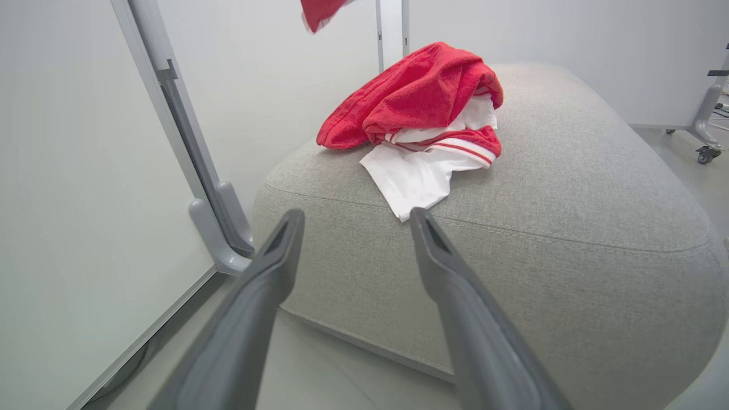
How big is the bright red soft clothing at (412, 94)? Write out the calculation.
True size ~ 22.3 cm
Endpoints: (321, 128), (488, 67)
Apparent size = sqrt((488 - 321)**2 + (128 - 67)**2) = 178 px
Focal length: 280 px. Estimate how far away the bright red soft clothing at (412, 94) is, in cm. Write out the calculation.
Distance = focal length * true size / apparent size = 280 * 22.3 / 178 = 35.1 cm
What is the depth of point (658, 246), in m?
0.224
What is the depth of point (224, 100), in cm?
62.3
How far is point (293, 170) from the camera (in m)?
0.411
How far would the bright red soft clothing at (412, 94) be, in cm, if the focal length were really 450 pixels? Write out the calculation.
Distance = focal length * true size / apparent size = 450 * 22.3 / 178 = 56.4 cm
